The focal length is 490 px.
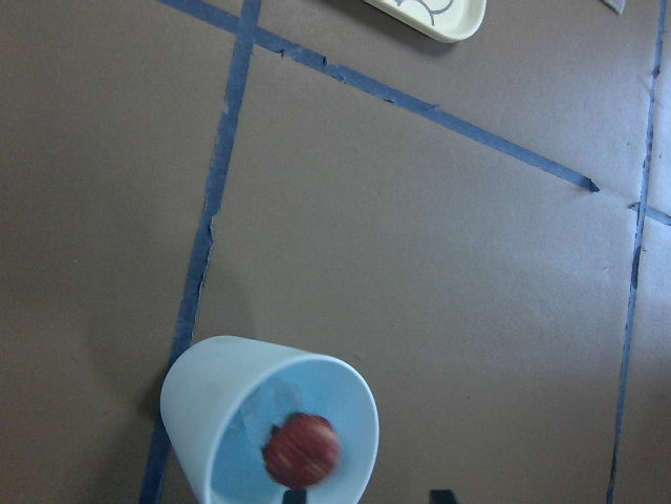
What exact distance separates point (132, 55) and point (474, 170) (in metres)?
0.228

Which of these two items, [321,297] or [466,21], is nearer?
[321,297]

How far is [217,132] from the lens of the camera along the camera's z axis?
253mm

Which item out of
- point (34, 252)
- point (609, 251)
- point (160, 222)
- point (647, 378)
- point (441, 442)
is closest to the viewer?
point (34, 252)

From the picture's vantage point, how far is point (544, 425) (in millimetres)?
381

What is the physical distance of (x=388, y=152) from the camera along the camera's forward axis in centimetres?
30.7

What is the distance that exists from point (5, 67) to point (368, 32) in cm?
19.4

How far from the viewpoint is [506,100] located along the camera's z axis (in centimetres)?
36.1

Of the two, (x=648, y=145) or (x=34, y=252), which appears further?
(x=648, y=145)

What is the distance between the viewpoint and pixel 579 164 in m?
0.404

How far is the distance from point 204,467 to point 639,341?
17.01 inches

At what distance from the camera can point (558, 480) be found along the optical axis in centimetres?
39.0

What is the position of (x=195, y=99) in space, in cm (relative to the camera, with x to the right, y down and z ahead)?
(-7.1, -7.9, 24.7)

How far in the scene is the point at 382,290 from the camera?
1.000 ft

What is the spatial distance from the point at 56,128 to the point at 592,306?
16.02 inches

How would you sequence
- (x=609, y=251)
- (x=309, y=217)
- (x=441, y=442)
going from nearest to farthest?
(x=309, y=217) < (x=441, y=442) < (x=609, y=251)

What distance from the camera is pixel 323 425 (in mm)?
201

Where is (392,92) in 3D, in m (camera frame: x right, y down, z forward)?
(0.036, -0.102, 0.309)

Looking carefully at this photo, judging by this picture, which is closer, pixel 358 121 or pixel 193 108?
pixel 193 108

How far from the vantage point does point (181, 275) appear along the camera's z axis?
0.799ft

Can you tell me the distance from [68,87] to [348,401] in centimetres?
18.7

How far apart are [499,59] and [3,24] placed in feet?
1.002

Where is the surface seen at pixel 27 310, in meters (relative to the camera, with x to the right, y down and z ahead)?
(-0.134, 0.024, 0.211)
